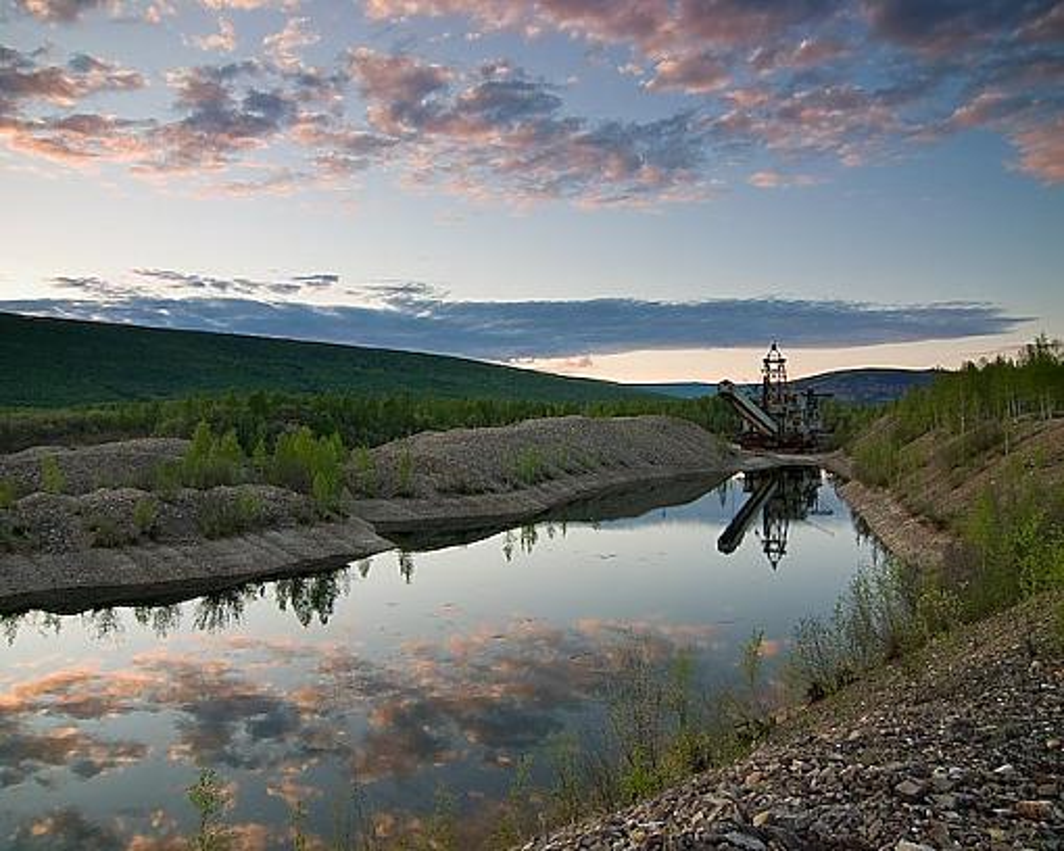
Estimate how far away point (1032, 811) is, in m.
9.195
